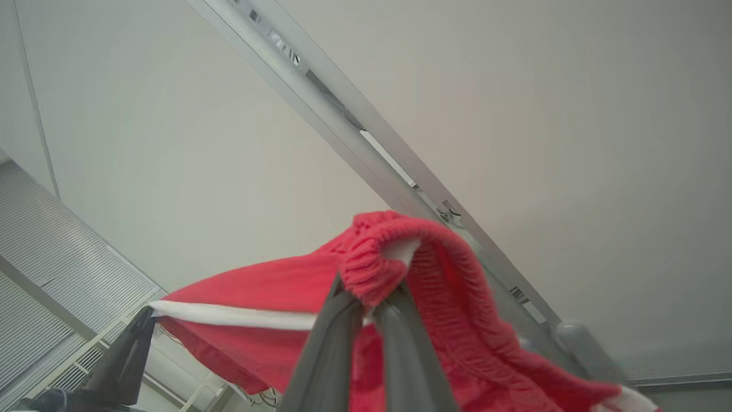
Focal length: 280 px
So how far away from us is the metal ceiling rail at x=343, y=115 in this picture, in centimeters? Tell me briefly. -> The camera is separated from the metal ceiling rail at x=343, y=115 by 32.8 cm.
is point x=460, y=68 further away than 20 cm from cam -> yes
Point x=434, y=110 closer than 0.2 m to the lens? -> no
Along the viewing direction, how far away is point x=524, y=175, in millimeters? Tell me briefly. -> The estimated depth of point x=524, y=175 from the camera is 269 mm.
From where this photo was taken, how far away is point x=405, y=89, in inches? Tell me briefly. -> The distance between the lens and point x=405, y=89 is 11.0 in.
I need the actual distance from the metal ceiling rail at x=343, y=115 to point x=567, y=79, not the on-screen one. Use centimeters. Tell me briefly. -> The metal ceiling rail at x=343, y=115 and point x=567, y=79 sit about 21.6 cm from each other.
